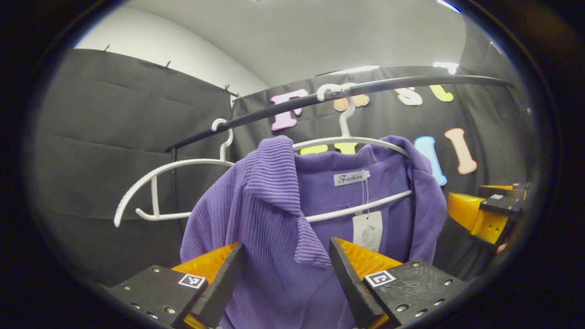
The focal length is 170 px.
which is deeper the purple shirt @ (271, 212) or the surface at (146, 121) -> The surface at (146, 121).
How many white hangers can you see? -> Two
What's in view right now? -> A purple corduroy garment, white hangers, a black rail, colorful letter cutouts on a dark backdrop, and black and orange grippers.
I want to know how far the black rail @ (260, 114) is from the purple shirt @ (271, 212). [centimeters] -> About 20cm.
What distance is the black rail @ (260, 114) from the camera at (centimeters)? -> About 27cm.
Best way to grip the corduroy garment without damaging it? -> Gently, by a fold of fabric
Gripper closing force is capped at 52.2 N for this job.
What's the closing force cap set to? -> 52.2 N
